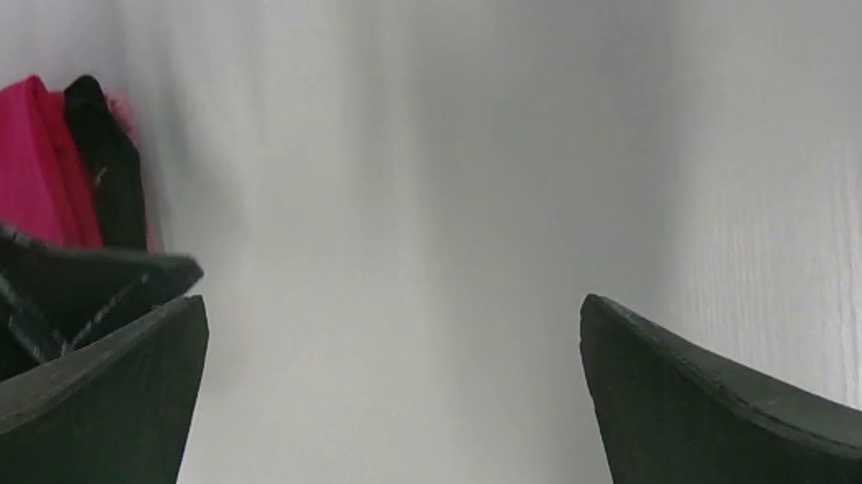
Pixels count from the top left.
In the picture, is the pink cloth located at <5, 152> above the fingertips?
Yes.
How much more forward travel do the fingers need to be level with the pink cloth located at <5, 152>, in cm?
20.0 centimeters.
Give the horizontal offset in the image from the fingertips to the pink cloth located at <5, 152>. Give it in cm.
Left: 23.2 centimeters.
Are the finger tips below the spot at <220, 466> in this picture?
No.
